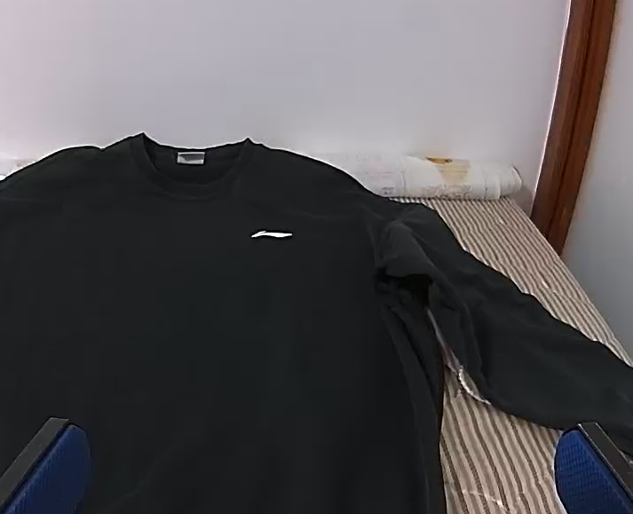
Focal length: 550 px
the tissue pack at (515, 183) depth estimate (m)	Not found.
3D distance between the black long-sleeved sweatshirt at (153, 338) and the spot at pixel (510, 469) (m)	0.32
